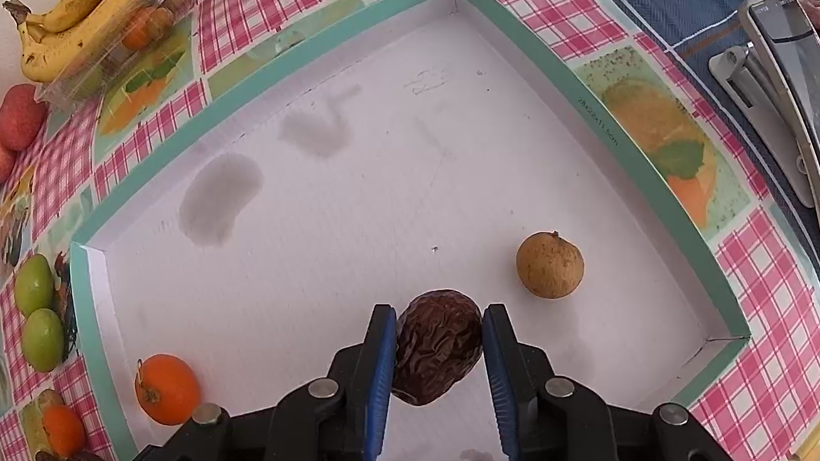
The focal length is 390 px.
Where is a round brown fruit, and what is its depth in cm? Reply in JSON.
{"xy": [549, 263], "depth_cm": 13.5}
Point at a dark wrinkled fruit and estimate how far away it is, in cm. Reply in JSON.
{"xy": [438, 351], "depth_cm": 11.2}
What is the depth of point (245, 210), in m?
0.181
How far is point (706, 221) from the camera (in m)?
0.155
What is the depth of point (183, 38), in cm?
23.5
